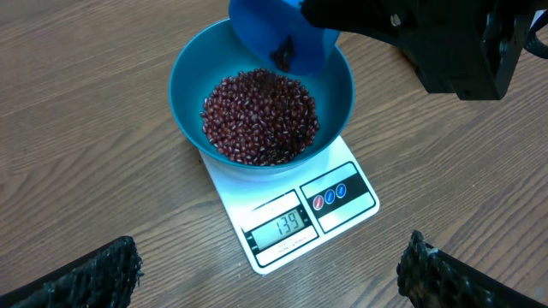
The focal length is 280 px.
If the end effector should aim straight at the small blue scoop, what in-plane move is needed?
left by 0.4 cm, up by 7.1 cm
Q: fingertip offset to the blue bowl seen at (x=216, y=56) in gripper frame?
left by 6.2 cm, up by 3.7 cm, forward by 23.9 cm
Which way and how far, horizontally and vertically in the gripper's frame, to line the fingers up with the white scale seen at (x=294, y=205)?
right by 2.0 cm, down by 10.3 cm
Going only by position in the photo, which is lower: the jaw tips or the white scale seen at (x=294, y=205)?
the jaw tips
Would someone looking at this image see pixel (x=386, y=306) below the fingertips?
yes
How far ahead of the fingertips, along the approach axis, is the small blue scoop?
16.6 cm
